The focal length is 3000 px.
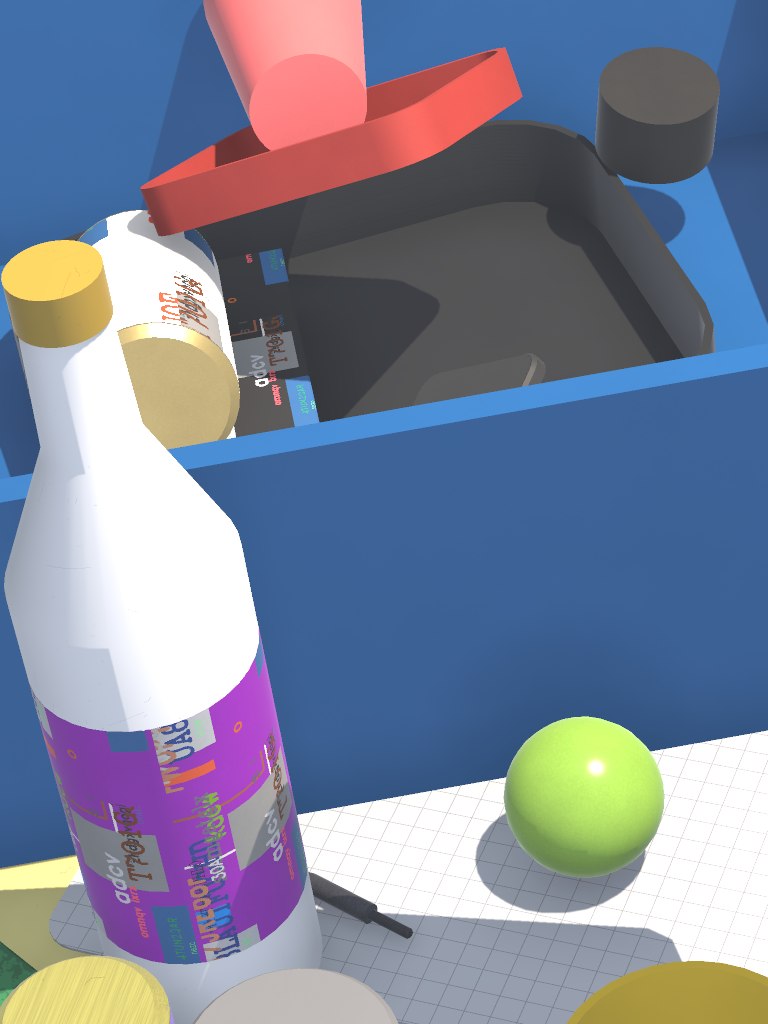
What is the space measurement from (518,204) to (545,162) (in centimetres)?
2.8

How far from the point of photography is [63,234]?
1.401 meters

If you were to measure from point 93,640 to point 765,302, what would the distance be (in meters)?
0.489

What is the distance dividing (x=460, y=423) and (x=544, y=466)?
3.6cm

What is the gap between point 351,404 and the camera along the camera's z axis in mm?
1289

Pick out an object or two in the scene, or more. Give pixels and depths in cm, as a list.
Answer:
- ball (584,797): 103.5 cm
- tray (336,151): 116.7 cm

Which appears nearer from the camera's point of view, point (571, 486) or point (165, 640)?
point (165, 640)

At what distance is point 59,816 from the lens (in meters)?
1.099

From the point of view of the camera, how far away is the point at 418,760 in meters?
1.104

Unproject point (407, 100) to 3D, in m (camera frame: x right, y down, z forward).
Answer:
(0.010, -0.174, 1.267)

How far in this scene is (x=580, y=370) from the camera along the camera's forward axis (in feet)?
4.222

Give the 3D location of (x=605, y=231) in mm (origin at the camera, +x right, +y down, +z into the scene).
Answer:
(100, -127, 1355)

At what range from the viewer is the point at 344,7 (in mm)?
1267

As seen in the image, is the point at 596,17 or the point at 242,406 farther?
the point at 596,17

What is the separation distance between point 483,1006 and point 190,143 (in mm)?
500

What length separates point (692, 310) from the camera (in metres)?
1.251

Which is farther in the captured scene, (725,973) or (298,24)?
(298,24)

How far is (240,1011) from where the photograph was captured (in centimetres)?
86.9
